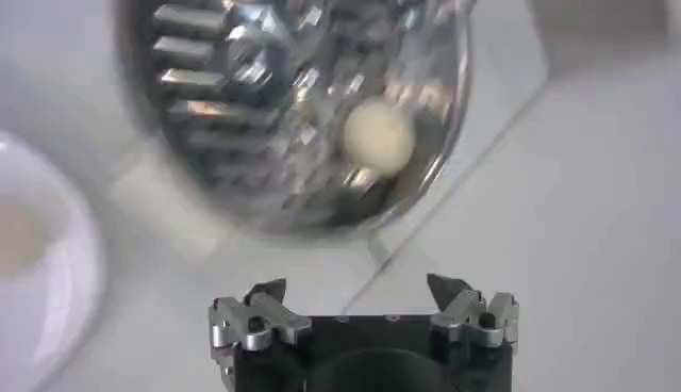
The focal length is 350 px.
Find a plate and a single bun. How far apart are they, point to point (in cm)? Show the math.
Plate: pixel (47, 277), depth ≈ 35.6 cm
Single bun: pixel (377, 139), depth ≈ 32.9 cm
Offset in the image plane ≈ 36.7 cm
Depth offset = 35.6 - 32.9 = 2.7 cm
Total distance = √(offset in the image plane² + depth offset²) = √(36.7² + 2.7²) = 36.8 cm
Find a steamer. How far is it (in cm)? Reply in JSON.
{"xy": [229, 117], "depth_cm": 29.7}
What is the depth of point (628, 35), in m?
0.71
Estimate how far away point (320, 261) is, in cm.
53.2
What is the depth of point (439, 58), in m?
0.35
